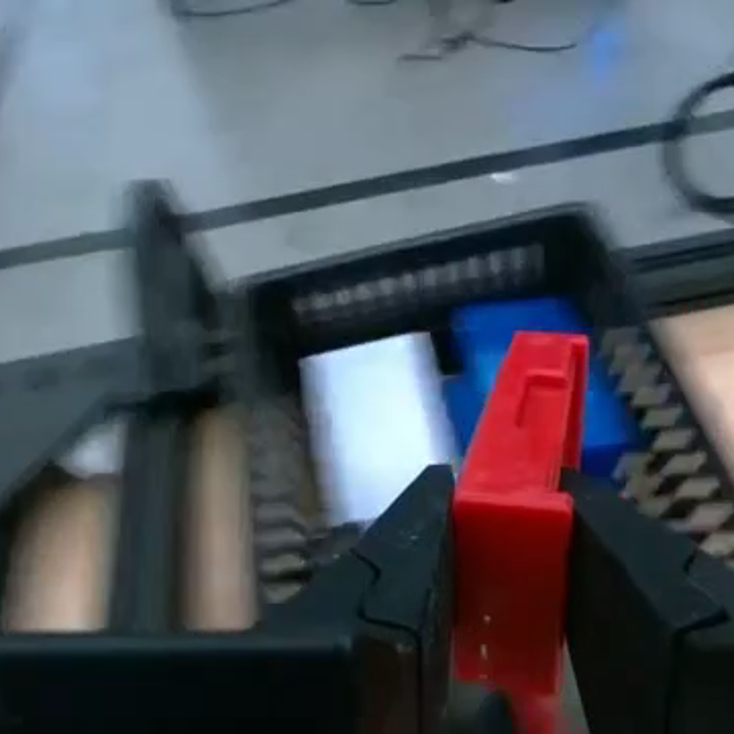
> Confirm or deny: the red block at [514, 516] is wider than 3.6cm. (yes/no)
No
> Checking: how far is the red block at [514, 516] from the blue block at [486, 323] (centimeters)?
12.1
